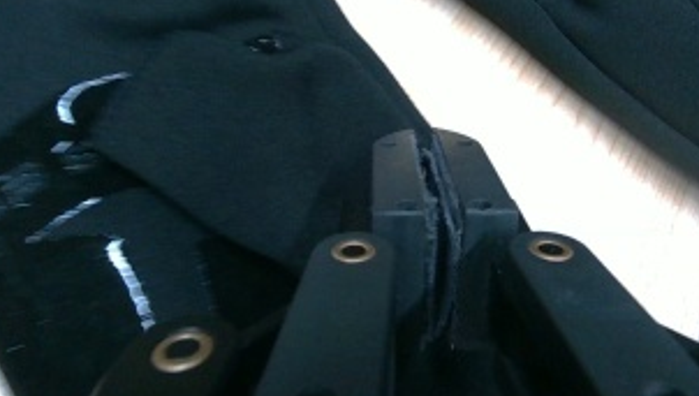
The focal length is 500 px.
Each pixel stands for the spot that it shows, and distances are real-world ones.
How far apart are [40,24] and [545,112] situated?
125 mm

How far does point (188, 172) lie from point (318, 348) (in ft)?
0.20

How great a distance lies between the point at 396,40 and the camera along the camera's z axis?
136mm

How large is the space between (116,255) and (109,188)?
1.4cm

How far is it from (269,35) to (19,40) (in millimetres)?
54

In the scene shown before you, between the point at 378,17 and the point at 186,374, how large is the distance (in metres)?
0.11

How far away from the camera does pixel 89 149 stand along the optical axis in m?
0.11

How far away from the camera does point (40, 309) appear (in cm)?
9.5

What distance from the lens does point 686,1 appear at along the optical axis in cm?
12.2

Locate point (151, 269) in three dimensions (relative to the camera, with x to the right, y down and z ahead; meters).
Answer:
(-0.038, 0.014, 0.100)

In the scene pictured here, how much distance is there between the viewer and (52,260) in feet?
0.32

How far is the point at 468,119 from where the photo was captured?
13.1 cm

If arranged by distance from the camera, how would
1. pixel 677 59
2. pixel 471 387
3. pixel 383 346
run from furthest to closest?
pixel 677 59 > pixel 471 387 > pixel 383 346

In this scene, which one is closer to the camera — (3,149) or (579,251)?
(579,251)

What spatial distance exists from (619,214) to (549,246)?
0.07 meters

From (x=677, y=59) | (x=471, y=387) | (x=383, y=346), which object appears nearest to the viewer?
(x=383, y=346)

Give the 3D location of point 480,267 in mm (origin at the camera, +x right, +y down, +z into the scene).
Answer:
(22, 12, 84)

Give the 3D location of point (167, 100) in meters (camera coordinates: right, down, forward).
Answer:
(-0.040, -0.022, 0.114)

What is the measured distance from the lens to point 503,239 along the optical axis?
0.08 meters

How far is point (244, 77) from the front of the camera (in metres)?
0.12

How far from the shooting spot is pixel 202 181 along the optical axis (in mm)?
107

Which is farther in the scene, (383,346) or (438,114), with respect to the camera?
(438,114)
